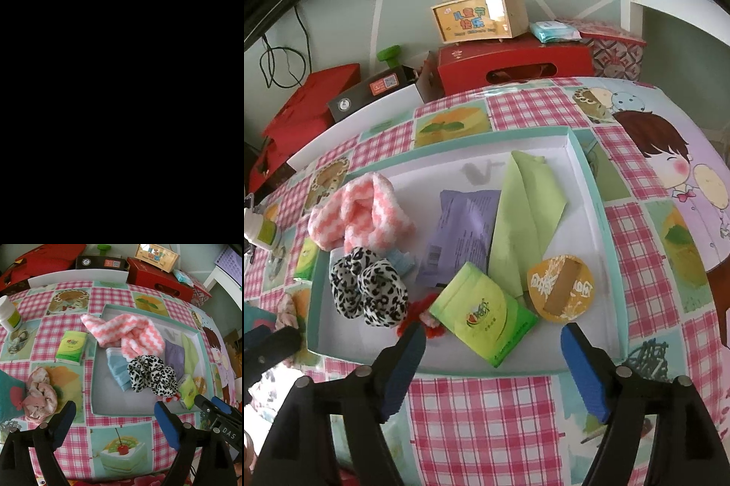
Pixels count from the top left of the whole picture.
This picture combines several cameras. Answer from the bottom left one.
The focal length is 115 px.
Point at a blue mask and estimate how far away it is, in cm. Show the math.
Location: (117, 372)
Edge pixels: (109, 348), (130, 388)
Apparent span = sqrt((130 - 109)**2 + (388 - 348)**2) = 45 px
True span ~ 7.9 cm
Depth = focal length * true span / apparent span = 115 * 7.9 / 45 = 20.2 cm
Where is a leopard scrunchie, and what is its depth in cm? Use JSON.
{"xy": [152, 377], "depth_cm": 17.7}
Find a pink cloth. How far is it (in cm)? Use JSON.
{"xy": [40, 396], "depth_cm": 16.3}
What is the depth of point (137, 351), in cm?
19.2
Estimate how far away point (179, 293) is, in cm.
40.2
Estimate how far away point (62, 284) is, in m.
0.272
